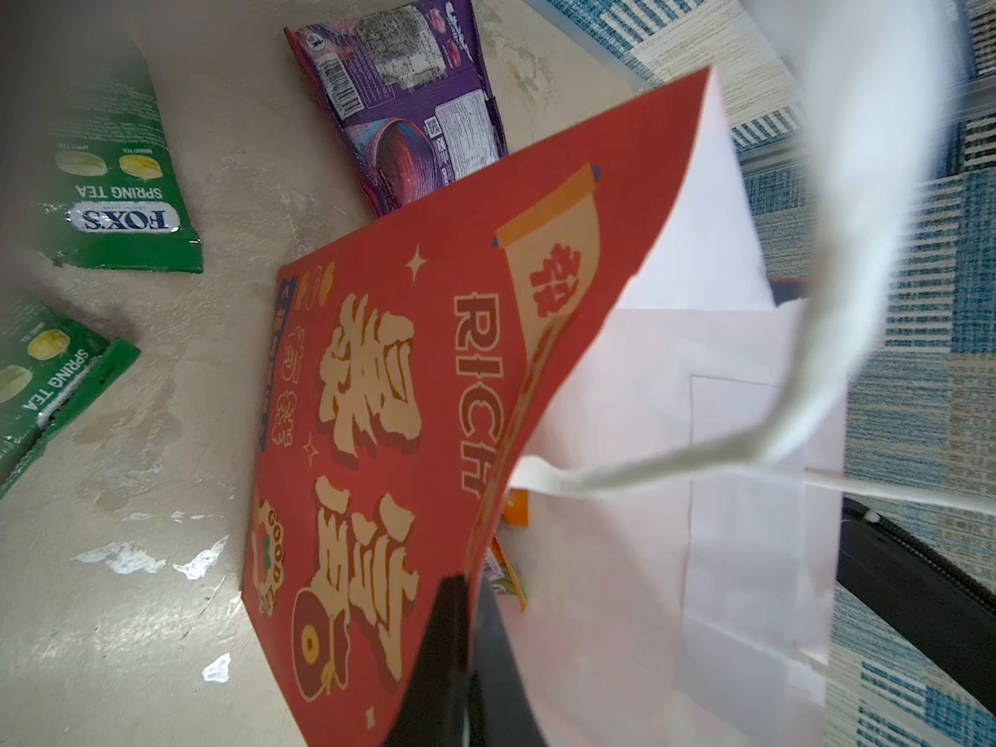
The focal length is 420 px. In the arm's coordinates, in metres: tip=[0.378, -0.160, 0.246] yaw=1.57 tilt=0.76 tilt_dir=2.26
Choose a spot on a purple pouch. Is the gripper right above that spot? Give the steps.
Purple pouch: at (394, 66)
Spot straight below the gripper: (404, 557)
Gap right in the picture: about 0.084 m, ignoring height (the point only appears left of the landing spot because of the viewpoint)
Gap up in the picture: about 0.246 m
Picture right, in the arm's axes = (cos(yaw), sin(yaw)) = (cos(1.57), sin(1.57)) = (0.001, 1.000)
Picture up, in the arm's axes = (-sin(yaw), cos(yaw)) = (-1.000, 0.001)
Move = gap right * picture right + gap up * picture up = 0.084 * (0.001, 1.000) + 0.246 * (-1.000, 0.001) = (-0.246, 0.084) m
Target = tip + move = (0.378, -0.160) + (-0.246, 0.084) = (0.132, -0.076) m
Length of the move = sqrt((-0.246)^2 + 0.084^2) = 0.260 m
Lined up (within 0.02 m)? 0.260 >= 0.02, so no
